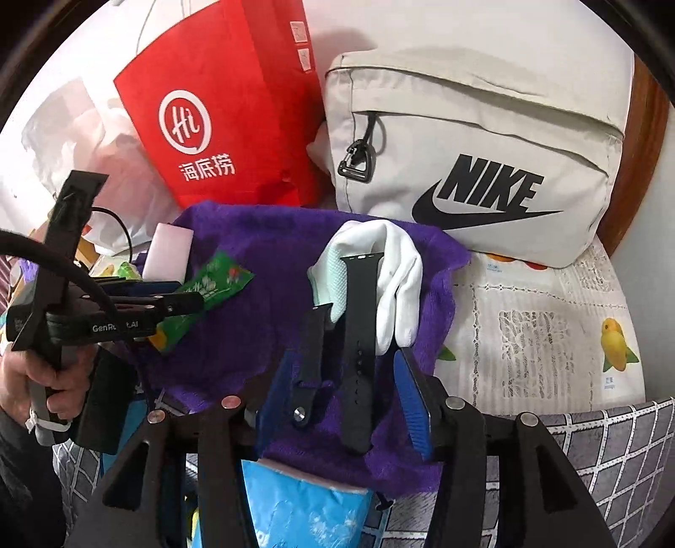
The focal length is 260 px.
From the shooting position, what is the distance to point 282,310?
8.87 inches

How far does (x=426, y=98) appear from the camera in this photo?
0.534 feet

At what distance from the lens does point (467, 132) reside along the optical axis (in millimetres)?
165

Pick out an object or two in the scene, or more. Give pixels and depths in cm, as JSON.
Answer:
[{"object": "green snack packet", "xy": [223, 276], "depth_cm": 24.9}, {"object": "blue pack", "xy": [303, 505], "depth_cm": 9.2}, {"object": "white glove", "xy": [400, 278], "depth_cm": 16.6}, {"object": "red paper bag", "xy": [219, 126], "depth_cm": 20.5}, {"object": "white sponge block", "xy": [169, 249], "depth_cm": 24.7}, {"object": "purple towel", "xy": [236, 336], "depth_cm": 21.4}]

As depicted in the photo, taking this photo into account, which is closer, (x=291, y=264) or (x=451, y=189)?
(x=451, y=189)

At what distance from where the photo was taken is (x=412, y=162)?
192 millimetres

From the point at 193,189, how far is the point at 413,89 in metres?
0.29

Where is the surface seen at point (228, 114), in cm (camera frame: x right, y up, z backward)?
(-11.0, 16.6, -19.2)

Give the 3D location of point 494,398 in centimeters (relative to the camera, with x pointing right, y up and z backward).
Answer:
(11.5, -8.5, -15.9)

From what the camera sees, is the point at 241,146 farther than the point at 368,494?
Yes

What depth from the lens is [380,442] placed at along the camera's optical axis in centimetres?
13.0

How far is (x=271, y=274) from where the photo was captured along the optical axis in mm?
253

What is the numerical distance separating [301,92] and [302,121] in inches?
1.31

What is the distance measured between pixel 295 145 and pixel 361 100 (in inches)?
3.35

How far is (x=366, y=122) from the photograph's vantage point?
19.5 centimetres

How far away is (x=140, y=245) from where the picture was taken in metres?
0.34

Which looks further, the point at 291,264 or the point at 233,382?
the point at 291,264

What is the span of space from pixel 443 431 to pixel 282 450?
0.345 ft
